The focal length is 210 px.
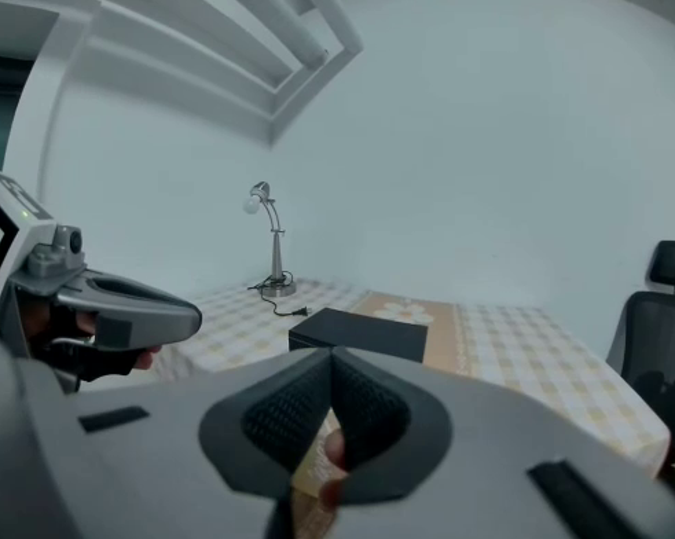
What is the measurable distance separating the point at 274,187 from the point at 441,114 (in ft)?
2.738

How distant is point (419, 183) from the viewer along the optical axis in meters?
0.695

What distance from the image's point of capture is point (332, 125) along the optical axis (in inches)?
31.28

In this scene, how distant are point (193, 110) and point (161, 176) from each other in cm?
31.8

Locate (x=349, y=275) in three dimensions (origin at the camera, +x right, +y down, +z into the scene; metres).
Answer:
(0.053, 0.027, 0.879)

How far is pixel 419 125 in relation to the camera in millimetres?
646

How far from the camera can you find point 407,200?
2.380 feet

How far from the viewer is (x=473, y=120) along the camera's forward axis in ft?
1.835

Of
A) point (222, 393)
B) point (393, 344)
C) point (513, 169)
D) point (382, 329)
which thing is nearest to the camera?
point (222, 393)

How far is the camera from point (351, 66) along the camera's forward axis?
2.282 feet

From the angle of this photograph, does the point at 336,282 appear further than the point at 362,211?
Yes

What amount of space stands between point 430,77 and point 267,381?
102.1 cm

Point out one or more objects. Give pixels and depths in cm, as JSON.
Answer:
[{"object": "box", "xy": [358, 333], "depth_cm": 32.7}]

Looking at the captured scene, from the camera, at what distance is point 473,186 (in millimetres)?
615

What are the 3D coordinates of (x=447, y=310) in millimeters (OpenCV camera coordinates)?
(362, 139, 643)

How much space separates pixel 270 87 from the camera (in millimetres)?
866

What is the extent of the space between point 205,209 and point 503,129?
3.885ft

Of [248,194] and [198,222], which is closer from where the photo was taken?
[198,222]
